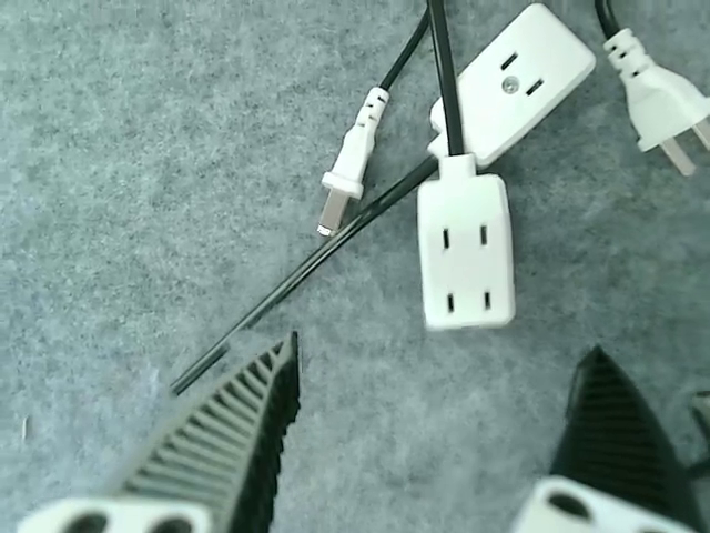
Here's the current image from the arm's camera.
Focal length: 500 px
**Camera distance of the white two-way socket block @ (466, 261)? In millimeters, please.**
162 millimeters

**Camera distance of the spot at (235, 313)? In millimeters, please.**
195 millimeters

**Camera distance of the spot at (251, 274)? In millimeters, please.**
194 millimeters

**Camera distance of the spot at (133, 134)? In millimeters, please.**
199 millimeters

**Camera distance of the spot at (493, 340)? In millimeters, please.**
185 millimeters

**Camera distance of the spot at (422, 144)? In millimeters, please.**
188 millimeters

